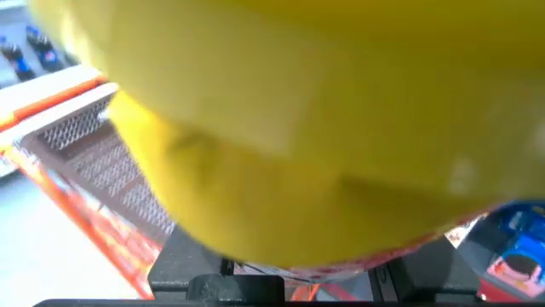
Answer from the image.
From this vantage point, how far off is pixel 486,264?
[A] 21 centimetres [B] 75 centimetres [C] 32 centimetres [D] 49 centimetres
=> [B] 75 centimetres
